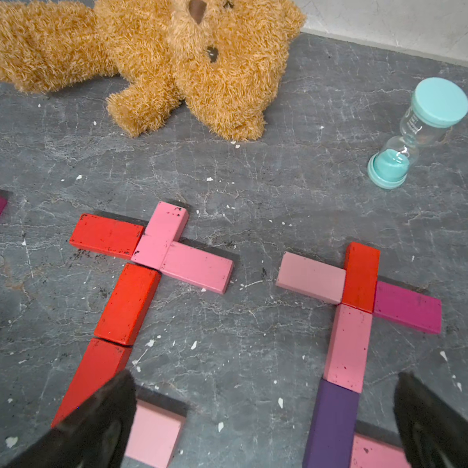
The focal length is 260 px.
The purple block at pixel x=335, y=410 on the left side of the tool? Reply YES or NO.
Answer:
NO
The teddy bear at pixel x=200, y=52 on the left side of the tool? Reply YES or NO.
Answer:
YES
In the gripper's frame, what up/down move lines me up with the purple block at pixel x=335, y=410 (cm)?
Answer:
down: 11.7 centimeters
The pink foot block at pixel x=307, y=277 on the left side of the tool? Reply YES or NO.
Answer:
NO
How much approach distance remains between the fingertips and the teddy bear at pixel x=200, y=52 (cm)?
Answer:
22.1 centimeters
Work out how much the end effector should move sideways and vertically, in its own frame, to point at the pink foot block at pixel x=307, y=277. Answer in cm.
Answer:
right: 3.3 centimeters, down: 5.2 centimeters
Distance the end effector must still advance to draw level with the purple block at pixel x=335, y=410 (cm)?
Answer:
6.3 centimeters
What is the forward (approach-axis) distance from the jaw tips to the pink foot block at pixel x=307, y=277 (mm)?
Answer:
136 millimeters
